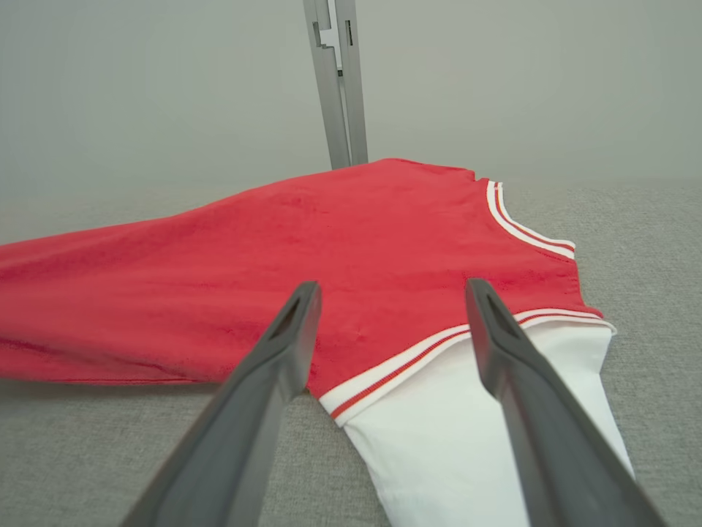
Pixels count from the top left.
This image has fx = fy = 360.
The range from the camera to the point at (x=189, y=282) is 9.7 in.
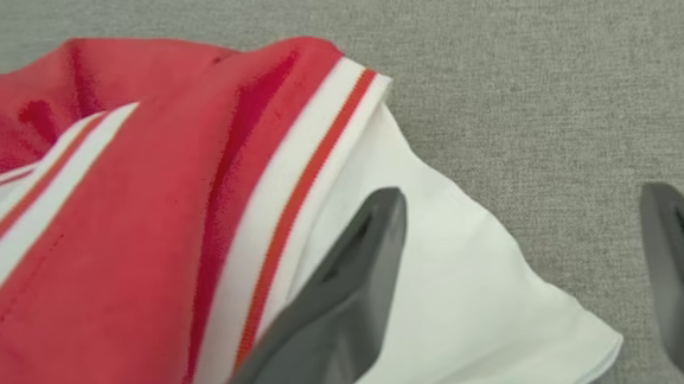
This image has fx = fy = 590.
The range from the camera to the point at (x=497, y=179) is 7.1 in.
